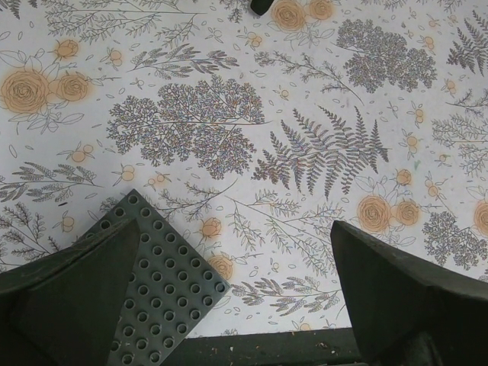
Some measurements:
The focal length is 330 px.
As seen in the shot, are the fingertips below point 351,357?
No.
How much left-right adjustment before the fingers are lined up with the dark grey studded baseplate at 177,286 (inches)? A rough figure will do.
Measured left/right from the fingertips, the dark grey studded baseplate at 177,286 sits 2 inches to the left.
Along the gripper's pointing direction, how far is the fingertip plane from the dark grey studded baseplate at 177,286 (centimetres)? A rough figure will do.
The forward offset of the dark grey studded baseplate at 177,286 from the gripper's fingertips along the gripper's pointing direction is 4 centimetres.
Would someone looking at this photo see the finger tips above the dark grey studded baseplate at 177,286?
Yes.
